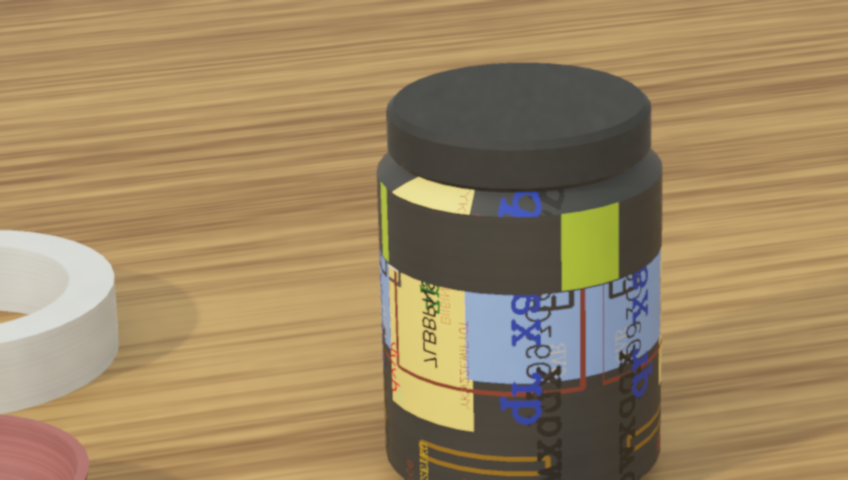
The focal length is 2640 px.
In the depth comparison of the spot at pixel <441, 55> and the jar near <521, 276>, the closer one is the jar near <521, 276>.
The jar near <521, 276> and the spot at pixel <165, 142> are 0.38m apart.
In this image, the depth of the spot at pixel <463, 380> is roughly 0.74m.
The camera is separated from the spot at pixel <165, 142> by 1.07m.
